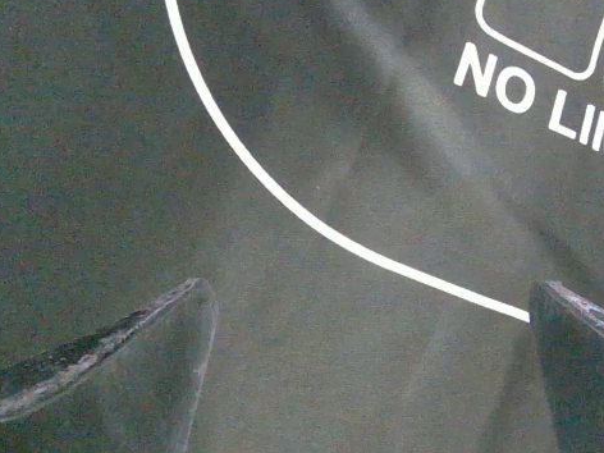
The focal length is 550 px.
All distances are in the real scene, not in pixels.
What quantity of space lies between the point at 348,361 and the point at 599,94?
7.30 inches

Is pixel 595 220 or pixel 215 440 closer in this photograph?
pixel 215 440

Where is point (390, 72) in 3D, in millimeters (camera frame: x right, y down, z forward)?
(41, -70, 246)

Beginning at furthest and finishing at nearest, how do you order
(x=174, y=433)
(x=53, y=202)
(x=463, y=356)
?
(x=463, y=356) > (x=53, y=202) > (x=174, y=433)

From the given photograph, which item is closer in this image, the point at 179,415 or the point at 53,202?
the point at 179,415

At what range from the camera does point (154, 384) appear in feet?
0.382

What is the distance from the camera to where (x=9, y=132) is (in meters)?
0.218

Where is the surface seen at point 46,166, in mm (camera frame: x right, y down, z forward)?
(-94, -22, 219)

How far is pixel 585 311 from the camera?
0.358 feet

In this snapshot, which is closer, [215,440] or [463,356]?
[215,440]

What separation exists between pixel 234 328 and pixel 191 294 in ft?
0.289

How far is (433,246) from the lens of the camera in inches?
9.53

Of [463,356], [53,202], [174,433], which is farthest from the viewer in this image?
[463,356]

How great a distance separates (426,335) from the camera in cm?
23.8

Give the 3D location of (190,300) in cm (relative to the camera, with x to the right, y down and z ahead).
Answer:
(-2.6, 1.8, 13.7)

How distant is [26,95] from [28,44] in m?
0.020

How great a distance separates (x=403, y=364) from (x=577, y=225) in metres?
0.112

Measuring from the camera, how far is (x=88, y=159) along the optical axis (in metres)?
0.222

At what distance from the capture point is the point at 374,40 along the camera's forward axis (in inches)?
9.69

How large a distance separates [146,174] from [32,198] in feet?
0.133

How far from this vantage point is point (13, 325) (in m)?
0.212

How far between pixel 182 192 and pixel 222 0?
0.271 ft

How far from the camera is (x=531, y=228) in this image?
251 millimetres
